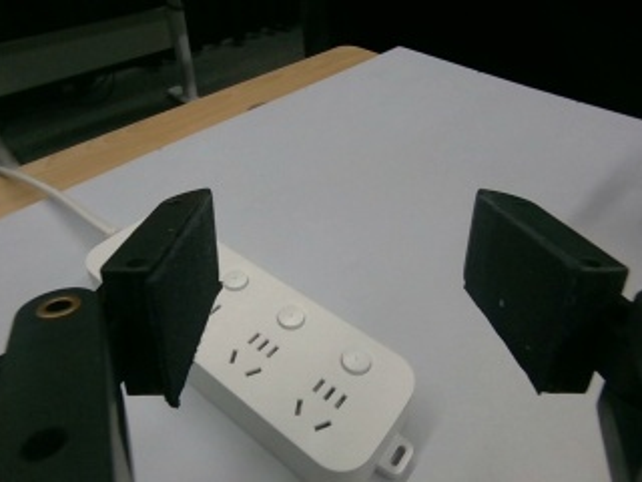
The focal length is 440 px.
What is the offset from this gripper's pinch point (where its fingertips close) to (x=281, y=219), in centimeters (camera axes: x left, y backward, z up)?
(3.3, -23.2, 1.2)

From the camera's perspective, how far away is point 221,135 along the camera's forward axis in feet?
1.417

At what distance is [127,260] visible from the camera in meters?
0.075

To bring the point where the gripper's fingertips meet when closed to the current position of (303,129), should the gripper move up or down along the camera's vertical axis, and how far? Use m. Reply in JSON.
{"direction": "up", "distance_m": 0.110}

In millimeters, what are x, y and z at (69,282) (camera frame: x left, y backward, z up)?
(168, -287, -28)

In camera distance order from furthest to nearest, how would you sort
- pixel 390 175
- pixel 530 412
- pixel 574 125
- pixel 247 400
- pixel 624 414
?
pixel 574 125, pixel 390 175, pixel 530 412, pixel 247 400, pixel 624 414

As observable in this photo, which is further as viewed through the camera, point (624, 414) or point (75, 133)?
point (75, 133)

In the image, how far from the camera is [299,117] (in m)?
0.468

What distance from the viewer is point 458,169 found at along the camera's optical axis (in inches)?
15.78

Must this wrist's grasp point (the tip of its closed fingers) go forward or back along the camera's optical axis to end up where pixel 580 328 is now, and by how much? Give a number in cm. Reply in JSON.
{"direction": "back", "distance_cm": 2.9}

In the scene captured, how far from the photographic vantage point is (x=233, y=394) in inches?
8.01

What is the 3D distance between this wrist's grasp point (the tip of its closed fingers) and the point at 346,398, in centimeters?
12.3

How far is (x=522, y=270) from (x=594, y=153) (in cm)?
41.9

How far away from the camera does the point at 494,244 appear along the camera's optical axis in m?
0.101

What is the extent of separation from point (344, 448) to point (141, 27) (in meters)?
1.866

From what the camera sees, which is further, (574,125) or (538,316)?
(574,125)

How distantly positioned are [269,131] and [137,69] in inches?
93.99

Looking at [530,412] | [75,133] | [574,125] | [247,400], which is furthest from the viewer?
[75,133]

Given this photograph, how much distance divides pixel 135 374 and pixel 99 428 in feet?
0.097

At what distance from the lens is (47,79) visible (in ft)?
4.820

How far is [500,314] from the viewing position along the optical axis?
99 mm

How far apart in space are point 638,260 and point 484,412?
0.618ft

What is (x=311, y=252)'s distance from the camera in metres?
0.316

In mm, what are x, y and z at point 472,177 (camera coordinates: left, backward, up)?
(-135, -392, 57)

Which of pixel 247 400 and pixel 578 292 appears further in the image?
pixel 247 400

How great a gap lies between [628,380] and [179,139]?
41.7 cm

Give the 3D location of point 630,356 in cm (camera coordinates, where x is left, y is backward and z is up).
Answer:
(-5.0, -7.1, -1.9)
